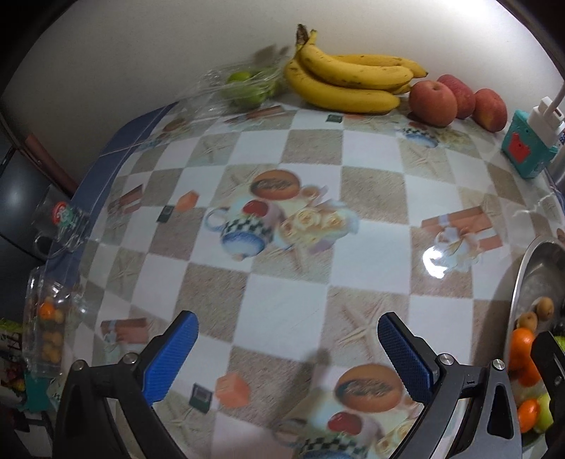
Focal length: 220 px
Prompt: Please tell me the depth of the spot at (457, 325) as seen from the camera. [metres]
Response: 0.128 metres

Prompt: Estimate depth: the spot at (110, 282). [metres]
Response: 0.206 metres

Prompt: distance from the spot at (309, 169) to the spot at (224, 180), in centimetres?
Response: 9.5 centimetres

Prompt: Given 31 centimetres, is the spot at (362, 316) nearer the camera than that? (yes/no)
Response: yes

